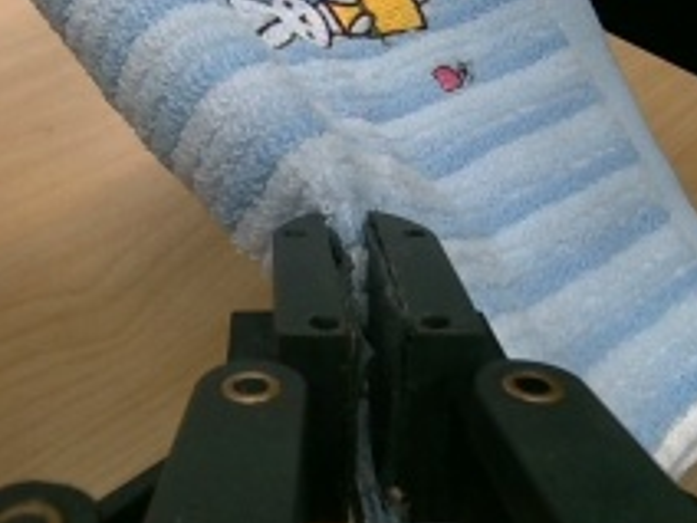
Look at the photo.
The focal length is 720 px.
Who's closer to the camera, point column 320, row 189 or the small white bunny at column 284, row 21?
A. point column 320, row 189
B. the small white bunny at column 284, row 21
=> A.
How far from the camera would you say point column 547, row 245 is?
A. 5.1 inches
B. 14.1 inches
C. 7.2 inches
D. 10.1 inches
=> C.
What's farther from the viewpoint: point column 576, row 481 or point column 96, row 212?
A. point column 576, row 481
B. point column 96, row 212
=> B.
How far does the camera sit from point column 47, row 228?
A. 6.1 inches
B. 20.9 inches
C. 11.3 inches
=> C.
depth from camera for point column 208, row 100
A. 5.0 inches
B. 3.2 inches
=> A.
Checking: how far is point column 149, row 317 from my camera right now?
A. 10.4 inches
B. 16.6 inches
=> A.
